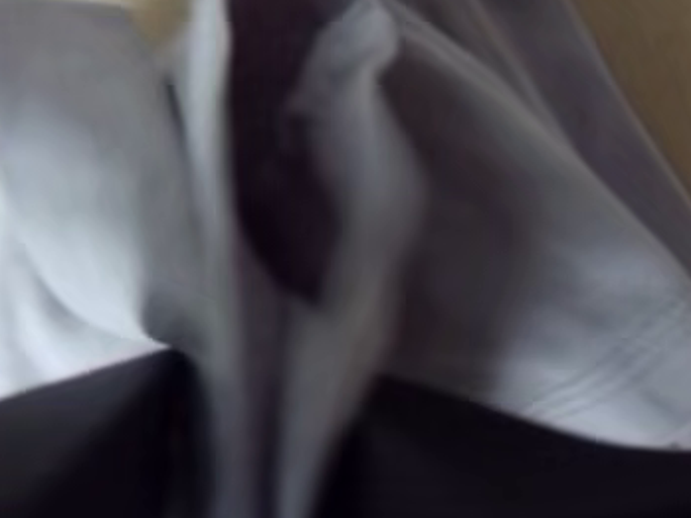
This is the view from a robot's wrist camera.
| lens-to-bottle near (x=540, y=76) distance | no bottle in this image |
| t-shirt pixel | (x=559, y=285) |
